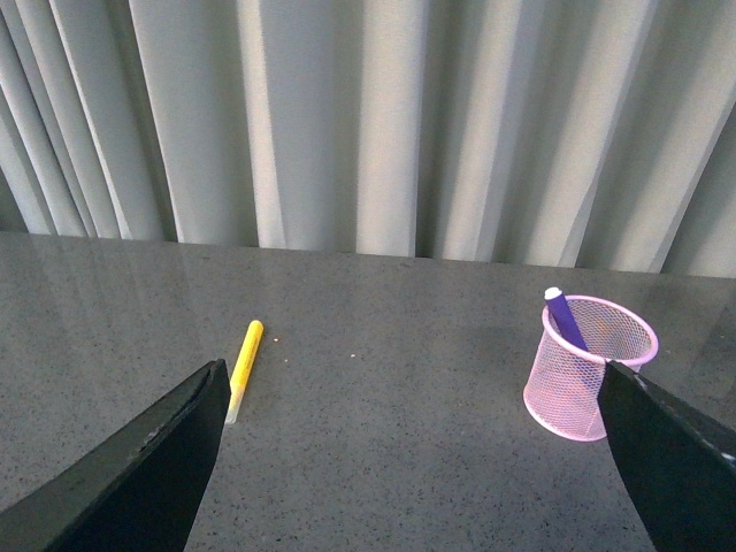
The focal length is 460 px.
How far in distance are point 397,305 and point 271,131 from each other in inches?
10.48

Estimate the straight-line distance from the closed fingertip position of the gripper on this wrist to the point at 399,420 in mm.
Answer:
325

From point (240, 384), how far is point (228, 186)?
34.0 cm

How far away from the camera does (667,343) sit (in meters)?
0.528

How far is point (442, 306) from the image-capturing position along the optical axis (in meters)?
0.570

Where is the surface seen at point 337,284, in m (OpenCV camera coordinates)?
(-0.040, 0.002, 0.604)

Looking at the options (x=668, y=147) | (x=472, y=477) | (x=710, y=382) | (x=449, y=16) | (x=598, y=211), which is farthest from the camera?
(x=598, y=211)

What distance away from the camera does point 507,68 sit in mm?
520

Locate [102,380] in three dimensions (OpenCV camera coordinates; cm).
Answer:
(-25.6, 9.4, 43.9)

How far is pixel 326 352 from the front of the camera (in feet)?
1.591

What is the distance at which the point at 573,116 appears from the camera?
0.565 meters

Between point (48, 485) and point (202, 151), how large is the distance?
613 mm

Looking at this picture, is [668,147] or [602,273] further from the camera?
[602,273]

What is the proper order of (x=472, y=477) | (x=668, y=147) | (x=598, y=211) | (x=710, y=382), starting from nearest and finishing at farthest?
(x=472, y=477) → (x=710, y=382) → (x=668, y=147) → (x=598, y=211)

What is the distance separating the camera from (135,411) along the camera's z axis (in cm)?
40.6

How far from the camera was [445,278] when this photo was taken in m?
0.628

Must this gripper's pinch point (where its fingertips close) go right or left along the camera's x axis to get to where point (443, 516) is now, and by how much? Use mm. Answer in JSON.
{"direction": "right", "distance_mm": 46}

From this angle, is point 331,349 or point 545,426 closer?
point 545,426

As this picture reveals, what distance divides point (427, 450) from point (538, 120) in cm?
45.2

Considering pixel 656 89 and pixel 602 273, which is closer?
pixel 656 89

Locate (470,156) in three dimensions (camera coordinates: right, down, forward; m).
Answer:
(0.132, -0.162, 0.589)

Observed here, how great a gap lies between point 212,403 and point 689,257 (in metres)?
0.785

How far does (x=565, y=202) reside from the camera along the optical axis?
2.020ft

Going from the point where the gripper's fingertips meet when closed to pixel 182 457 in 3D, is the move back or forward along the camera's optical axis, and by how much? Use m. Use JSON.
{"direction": "back", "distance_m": 0.022}

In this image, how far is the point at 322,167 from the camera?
24.62 inches

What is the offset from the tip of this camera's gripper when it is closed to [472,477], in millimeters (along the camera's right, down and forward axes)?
(74, 133, 260)

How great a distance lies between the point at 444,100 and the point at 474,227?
173mm
